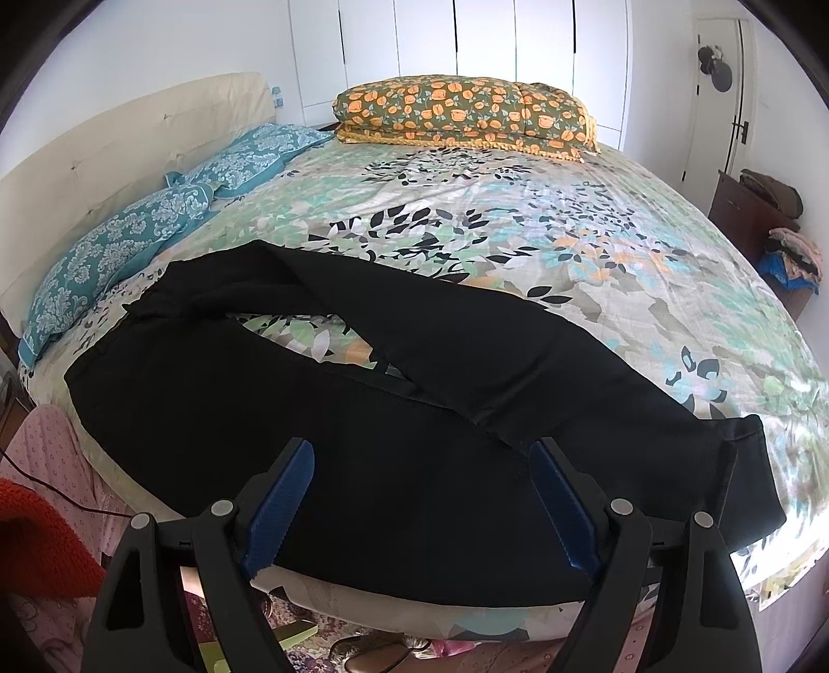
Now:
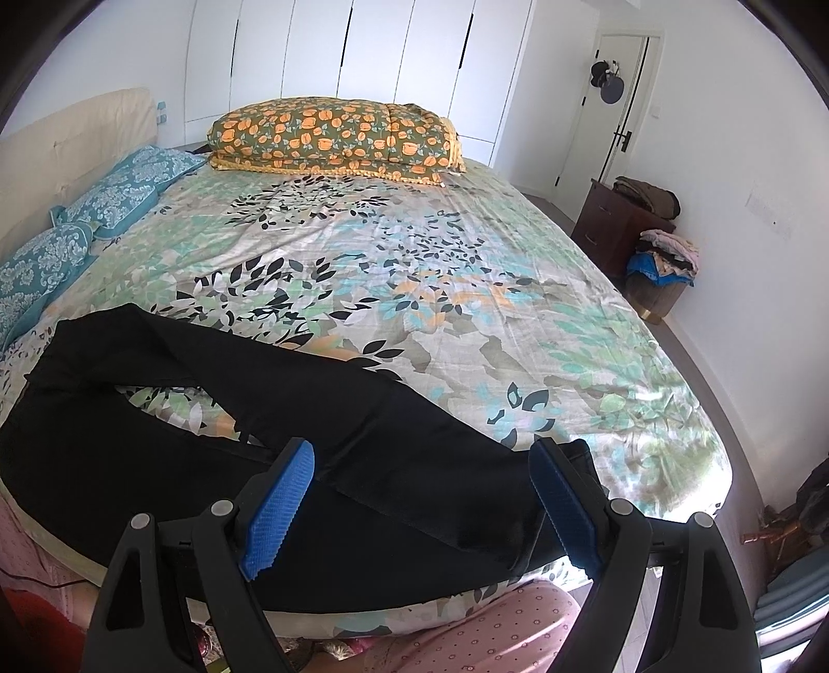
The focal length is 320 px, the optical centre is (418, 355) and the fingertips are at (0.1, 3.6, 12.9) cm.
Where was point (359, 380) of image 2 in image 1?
[531, 316]
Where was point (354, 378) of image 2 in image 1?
[525, 313]
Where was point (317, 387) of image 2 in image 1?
[480, 318]
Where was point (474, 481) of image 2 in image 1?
[658, 445]
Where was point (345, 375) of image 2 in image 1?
[515, 310]
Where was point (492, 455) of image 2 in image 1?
[674, 419]
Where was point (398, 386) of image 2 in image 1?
[574, 328]
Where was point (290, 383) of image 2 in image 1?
[447, 312]
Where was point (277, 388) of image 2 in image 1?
[430, 316]
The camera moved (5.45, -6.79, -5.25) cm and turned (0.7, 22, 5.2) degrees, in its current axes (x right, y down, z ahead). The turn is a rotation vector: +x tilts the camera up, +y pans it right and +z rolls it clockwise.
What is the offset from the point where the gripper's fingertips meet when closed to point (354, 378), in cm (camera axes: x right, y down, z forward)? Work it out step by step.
Match in image 1: (525, 313)
Lens distortion: small
Corrected for the turn = (525, 313) rotated by (-0.7, -22, -5.2) degrees = (395, 315)
Disparity in y = 315 - 378 = -63 px
Pixels from centre = 315 - 355 = -40 px
Depth = (focal length * move down - pixels from centre * move ahead) / disparity = (320 * (-6.79) - (-40) * (-5.25)) / (-63) = (-2172.8 - 210) / (-63) = -2382.8 / (-63) = 37.8 cm
Right of the camera ≈ -7.8 cm
Down from the camera ≈ 2.7 cm
Offset = (right, down, depth) - fingertips = (-7.8, 2.7, 37.8) - (0.1, 3.6, 12.9) = (-7.9, -0.9, 24.9) cm
Is that point where the fingertips would close? no
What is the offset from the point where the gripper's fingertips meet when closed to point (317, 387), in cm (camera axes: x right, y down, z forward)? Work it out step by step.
Match in image 1: (480, 318)
Lens distortion: small
Corrected for the turn = (480, 318) rotated by (-0.7, -22, -5.2) degrees = (352, 322)
Disparity in y = 322 - 387 = -65 px
Pixels from centre = 322 - 355 = -33 px
Depth = (focal length * move down - pixels from centre * move ahead) / disparity = (320 * (-6.79) - (-33) * (-5.25)) / (-65) = (-2172.8 - 173.25) / (-65) = -2346.05 / (-65) = 36.1 cm
Right of the camera ≈ -11.9 cm
Down from the camera ≈ 3.7 cm
Offset = (right, down, depth) - fingertips = (-11.9, 3.7, 36.1) - (0.1, 3.6, 12.9) = (-12.0, 0.1, 23.2) cm
Is that point where the fingertips would close? no
